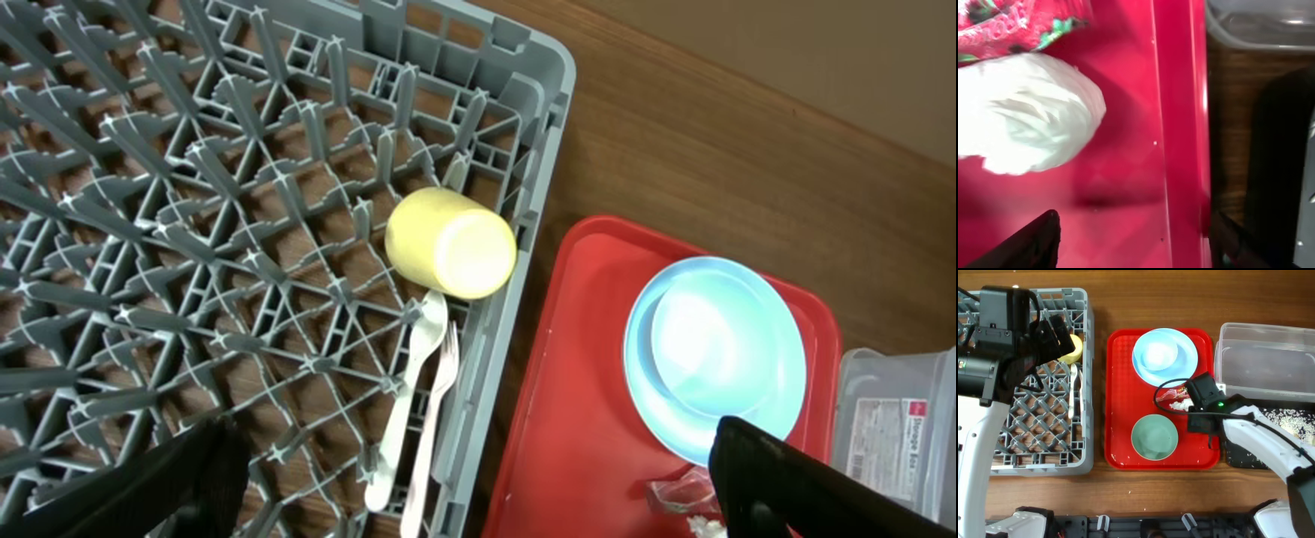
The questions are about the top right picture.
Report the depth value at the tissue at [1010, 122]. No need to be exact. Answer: Around 7 centimeters.
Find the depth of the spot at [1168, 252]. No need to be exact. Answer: 12 centimeters.
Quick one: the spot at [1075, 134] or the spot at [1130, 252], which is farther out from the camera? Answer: The spot at [1130, 252], it's more distant.
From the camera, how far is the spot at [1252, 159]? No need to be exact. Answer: The depth is 11 centimeters.
